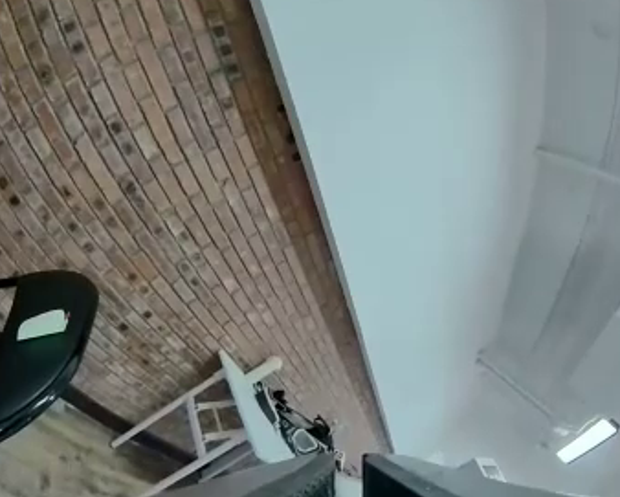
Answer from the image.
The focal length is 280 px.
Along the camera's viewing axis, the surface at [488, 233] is 5.3 ft out.
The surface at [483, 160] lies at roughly 4.4 ft from the camera.
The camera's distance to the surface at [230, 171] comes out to 3.3 ft.
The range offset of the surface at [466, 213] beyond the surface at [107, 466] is 1.9 ft.
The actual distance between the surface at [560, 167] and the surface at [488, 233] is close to 2.2 ft.
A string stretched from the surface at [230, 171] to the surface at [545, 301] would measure 8.1 ft.
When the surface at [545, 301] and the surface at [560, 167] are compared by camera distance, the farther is the surface at [545, 301].
